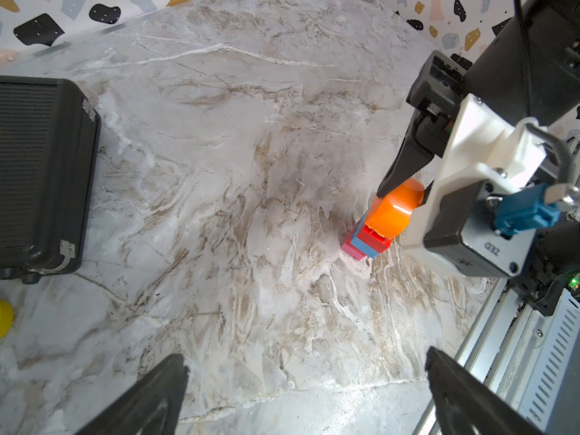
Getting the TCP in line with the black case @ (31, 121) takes twenty-nine centimetres to the left and six centimetres up.
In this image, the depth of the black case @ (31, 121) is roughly twenty-six centimetres.
